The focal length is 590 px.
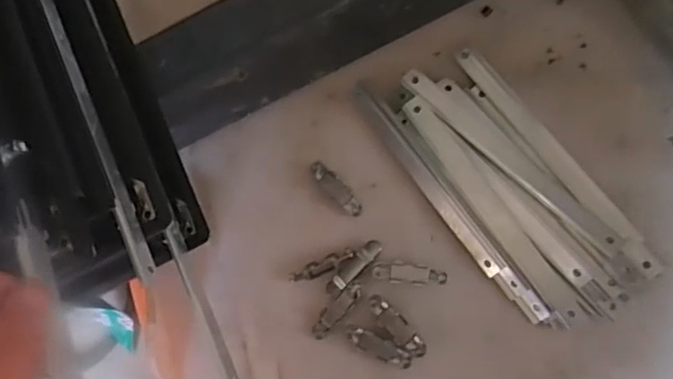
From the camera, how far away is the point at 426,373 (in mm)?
477

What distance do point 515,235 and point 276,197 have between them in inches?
8.19

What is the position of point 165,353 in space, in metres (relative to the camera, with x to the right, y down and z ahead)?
(-0.148, 0.141, 0.508)

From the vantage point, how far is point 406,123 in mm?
508

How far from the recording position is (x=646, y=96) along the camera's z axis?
48.2cm

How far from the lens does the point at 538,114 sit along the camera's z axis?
499 millimetres

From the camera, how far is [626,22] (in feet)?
1.600

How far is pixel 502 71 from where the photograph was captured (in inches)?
20.10

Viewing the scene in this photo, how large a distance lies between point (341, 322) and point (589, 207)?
0.220 metres

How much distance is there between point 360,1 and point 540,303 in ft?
0.898

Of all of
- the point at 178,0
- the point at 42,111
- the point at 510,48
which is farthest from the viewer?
the point at 178,0

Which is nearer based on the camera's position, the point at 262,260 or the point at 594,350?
the point at 594,350

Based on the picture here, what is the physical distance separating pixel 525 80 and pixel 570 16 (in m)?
0.068

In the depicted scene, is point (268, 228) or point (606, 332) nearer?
point (606, 332)

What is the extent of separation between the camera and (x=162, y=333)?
0.509 metres

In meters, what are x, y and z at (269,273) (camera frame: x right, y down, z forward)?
(-0.058, 0.074, 0.514)

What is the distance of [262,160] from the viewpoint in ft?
1.767

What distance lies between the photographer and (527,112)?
19.67 inches

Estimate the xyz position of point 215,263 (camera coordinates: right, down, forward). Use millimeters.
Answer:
(-107, 65, 523)

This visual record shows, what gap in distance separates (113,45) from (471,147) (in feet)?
0.986

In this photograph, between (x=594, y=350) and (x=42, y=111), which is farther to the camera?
(x=594, y=350)

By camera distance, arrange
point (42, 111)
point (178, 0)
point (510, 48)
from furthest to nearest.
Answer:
point (178, 0), point (510, 48), point (42, 111)

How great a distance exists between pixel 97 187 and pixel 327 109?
0.241 meters
